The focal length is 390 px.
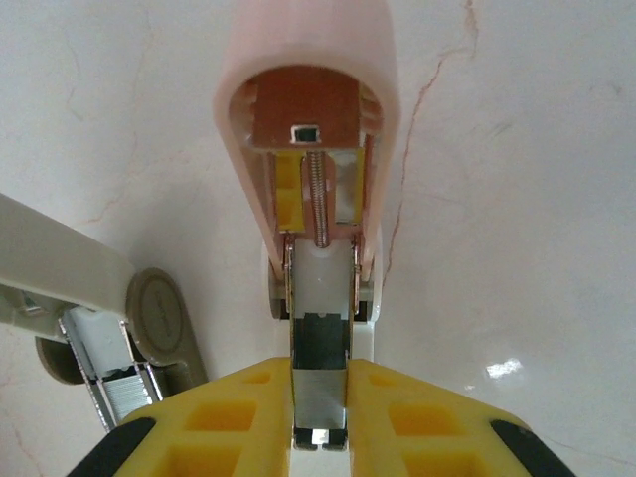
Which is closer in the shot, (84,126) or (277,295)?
(277,295)

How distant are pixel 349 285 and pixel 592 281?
0.229 feet

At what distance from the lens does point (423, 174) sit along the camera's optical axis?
0.11m

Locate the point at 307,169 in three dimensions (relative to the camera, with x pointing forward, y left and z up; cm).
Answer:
(6.7, 0.1, 1.2)

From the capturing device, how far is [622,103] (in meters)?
0.10

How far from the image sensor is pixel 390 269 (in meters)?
0.11

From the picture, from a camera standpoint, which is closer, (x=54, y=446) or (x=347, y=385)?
(x=347, y=385)

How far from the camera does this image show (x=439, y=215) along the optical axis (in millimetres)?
107

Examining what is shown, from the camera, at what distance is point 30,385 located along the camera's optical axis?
0.402 feet

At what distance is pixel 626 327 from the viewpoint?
0.11 metres

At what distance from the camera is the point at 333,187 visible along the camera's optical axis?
0.234ft

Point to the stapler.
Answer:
[308, 109]

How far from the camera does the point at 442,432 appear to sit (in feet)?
0.23

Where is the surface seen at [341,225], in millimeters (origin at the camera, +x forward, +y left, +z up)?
(82, -5, 3)

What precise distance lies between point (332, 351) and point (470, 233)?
5.0 centimetres

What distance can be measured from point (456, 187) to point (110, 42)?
104 mm

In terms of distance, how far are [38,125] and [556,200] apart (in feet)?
0.48
